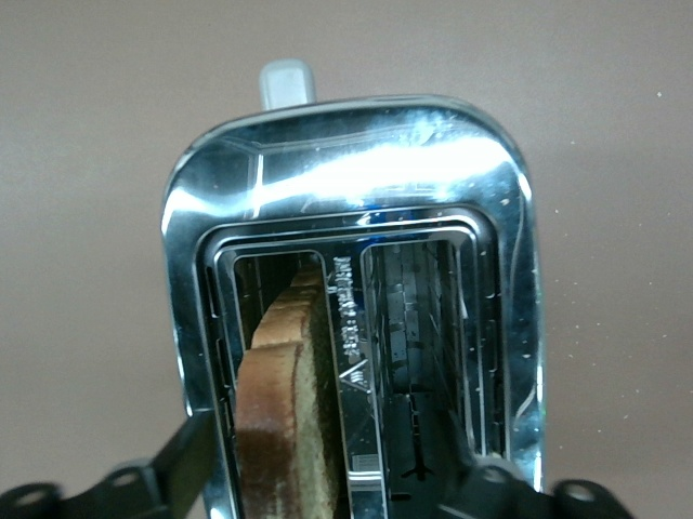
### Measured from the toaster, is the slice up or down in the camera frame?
down

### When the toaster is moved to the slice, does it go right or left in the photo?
left

